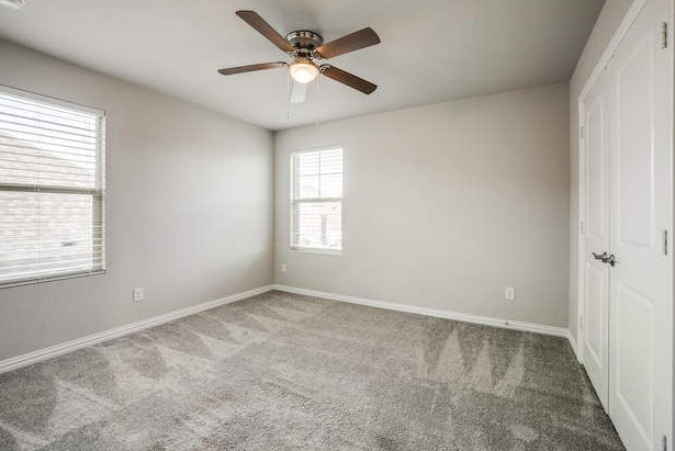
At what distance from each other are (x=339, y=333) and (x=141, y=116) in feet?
9.78

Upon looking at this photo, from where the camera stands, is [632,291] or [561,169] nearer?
[632,291]

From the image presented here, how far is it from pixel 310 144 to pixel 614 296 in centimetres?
369

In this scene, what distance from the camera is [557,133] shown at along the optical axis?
115 inches

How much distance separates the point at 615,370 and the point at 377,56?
2.61 m

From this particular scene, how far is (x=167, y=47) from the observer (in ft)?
7.71

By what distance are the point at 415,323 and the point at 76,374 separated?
299 centimetres

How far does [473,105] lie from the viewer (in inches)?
130

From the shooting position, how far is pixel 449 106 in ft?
11.2

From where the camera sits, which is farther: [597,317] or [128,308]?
[128,308]

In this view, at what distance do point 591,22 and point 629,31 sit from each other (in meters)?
0.68

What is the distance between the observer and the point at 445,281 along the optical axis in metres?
3.50

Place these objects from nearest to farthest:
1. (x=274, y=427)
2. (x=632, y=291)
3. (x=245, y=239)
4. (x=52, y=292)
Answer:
(x=632, y=291) < (x=274, y=427) < (x=52, y=292) < (x=245, y=239)

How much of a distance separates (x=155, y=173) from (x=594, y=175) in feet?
12.7

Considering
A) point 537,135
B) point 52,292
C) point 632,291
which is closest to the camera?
point 632,291

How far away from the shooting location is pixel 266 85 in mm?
2982

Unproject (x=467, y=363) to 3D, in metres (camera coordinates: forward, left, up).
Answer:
(2.44, -1.04, -1.11)

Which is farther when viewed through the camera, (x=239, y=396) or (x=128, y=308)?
(x=128, y=308)

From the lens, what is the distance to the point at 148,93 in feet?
10.3

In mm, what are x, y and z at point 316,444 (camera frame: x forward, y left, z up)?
(1577, 107, -1131)

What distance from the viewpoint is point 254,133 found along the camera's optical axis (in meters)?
4.41

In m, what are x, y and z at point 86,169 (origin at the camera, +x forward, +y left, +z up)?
(2.74, 2.26, 0.50)

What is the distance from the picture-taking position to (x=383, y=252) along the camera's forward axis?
3885 millimetres
